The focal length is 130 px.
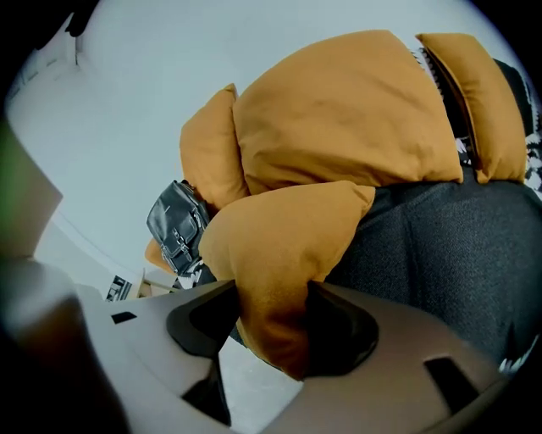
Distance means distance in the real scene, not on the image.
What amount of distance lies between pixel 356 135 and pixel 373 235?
169mm

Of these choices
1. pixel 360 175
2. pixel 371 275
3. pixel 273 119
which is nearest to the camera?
pixel 371 275

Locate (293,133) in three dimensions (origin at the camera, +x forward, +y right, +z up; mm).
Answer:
(219, 42, 164)

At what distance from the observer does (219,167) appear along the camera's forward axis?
39.4cm

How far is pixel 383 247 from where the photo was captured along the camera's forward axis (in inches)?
5.98

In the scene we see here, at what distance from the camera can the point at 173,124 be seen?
54.9 cm

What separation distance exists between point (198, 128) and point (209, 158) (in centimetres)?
16.7

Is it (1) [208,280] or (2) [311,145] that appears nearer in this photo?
(2) [311,145]

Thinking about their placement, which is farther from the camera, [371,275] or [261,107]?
[261,107]

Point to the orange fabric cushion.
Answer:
[284,241]

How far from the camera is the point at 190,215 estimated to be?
39.2cm

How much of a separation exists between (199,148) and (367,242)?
57.4 centimetres

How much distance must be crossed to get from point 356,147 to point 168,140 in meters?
1.042

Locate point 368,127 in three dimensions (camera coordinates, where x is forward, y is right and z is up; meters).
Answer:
(0.157, 0.163, 0.152)

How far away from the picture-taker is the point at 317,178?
0.240m

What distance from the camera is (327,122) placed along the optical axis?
187mm

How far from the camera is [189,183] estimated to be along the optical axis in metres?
0.468

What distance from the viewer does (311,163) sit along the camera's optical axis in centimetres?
22.5
